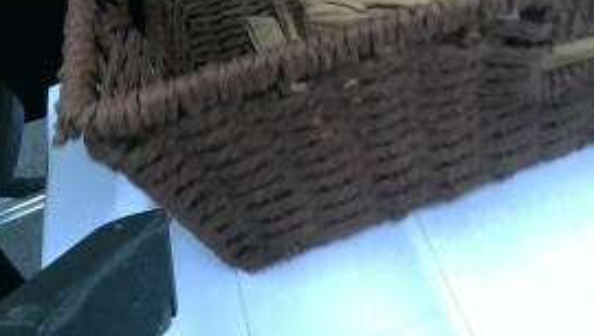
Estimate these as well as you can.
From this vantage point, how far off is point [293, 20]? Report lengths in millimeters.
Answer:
About 296 mm.
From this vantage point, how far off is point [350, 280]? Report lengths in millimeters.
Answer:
About 218 mm.
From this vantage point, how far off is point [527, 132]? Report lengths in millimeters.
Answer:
About 200 mm.
